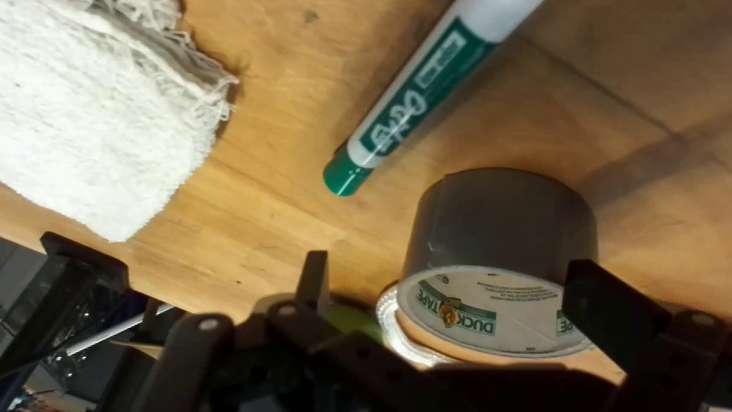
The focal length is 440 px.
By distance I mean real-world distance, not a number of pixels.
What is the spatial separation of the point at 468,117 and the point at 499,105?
0.01m

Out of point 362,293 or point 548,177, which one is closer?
point 548,177

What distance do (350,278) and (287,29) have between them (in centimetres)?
19.5

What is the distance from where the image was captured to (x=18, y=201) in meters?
0.36

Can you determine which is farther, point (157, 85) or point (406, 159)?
point (406, 159)

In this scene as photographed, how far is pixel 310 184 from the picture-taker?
0.23 meters

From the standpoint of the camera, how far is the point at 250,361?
111mm

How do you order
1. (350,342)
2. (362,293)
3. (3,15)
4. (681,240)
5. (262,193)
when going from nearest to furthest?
1. (350,342)
2. (3,15)
3. (681,240)
4. (262,193)
5. (362,293)

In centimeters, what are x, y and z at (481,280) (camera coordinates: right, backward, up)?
(5.7, -21.8, -3.7)

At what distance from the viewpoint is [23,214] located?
0.38m

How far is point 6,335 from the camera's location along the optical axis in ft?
3.33

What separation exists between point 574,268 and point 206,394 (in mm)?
123

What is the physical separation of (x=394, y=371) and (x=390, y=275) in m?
0.21

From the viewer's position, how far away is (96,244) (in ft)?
1.29

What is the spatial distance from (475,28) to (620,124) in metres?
0.07

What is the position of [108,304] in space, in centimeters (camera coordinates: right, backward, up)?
(-27.2, -46.5, -10.4)

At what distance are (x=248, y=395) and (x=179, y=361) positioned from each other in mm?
27

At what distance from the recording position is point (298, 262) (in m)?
0.32

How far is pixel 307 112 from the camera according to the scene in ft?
0.61

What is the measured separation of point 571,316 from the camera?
158mm

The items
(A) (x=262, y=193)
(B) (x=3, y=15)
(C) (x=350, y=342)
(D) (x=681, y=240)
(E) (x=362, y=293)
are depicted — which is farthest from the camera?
(E) (x=362, y=293)

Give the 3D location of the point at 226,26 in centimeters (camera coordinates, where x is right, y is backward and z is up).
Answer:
(-5.1, -16.0, 6.5)

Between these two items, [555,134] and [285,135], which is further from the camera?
[285,135]
